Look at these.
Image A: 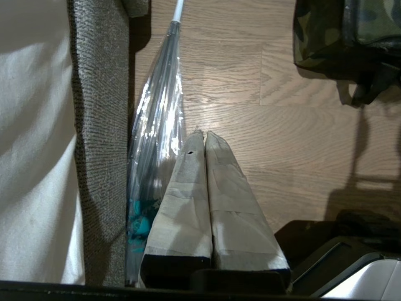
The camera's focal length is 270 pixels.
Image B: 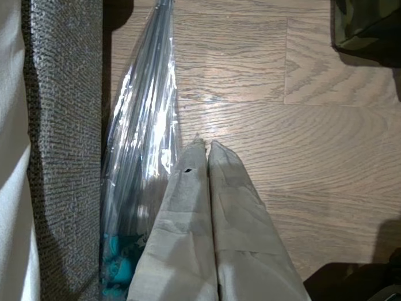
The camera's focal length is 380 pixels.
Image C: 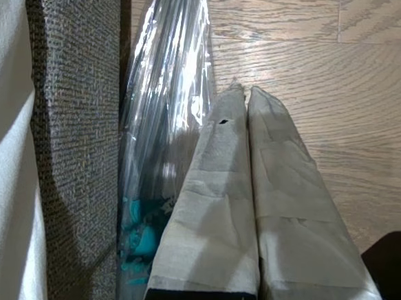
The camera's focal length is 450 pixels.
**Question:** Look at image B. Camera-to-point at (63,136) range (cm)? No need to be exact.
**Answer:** about 29 cm

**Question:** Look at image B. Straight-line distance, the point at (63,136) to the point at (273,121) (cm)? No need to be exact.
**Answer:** about 36 cm

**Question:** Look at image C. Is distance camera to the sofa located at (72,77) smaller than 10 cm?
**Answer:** no

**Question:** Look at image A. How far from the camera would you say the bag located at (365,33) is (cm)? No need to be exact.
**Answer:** about 40 cm

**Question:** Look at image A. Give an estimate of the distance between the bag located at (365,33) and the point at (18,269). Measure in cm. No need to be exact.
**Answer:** about 48 cm

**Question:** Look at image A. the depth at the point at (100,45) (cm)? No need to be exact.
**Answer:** about 28 cm

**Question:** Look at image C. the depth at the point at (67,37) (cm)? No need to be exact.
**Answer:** about 28 cm

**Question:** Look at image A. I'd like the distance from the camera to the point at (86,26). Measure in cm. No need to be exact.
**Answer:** about 25 cm

